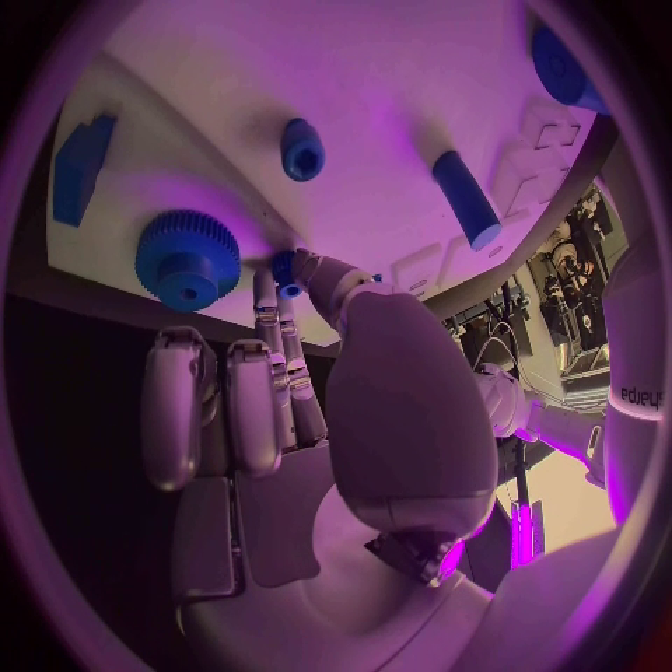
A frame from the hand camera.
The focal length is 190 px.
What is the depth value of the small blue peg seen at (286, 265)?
roughly 4.7 inches
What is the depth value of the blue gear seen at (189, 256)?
roughly 3.0 inches
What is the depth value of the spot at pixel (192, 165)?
roughly 2.1 inches
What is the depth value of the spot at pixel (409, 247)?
roughly 6.3 inches
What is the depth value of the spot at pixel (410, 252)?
roughly 6.6 inches
